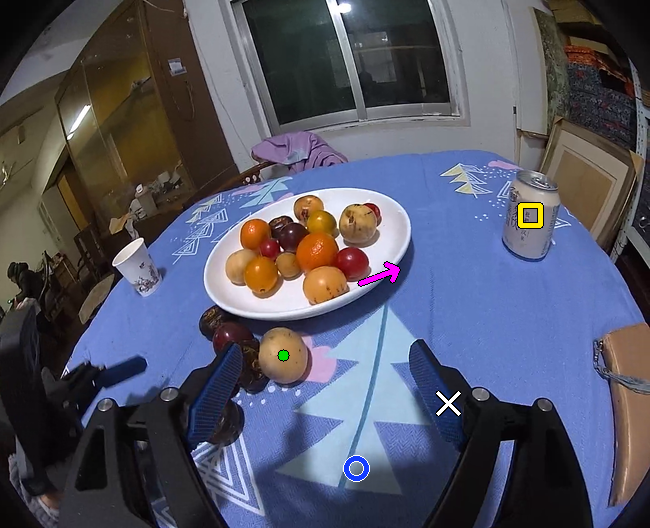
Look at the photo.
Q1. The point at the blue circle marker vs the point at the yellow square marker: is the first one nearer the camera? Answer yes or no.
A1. yes

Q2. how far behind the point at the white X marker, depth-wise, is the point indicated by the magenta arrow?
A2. 19.0 centimetres

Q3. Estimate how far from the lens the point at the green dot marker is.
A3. 17.6 centimetres

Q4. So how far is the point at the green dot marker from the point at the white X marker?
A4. 12.9 centimetres

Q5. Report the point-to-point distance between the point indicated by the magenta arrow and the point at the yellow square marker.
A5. 16.2 centimetres

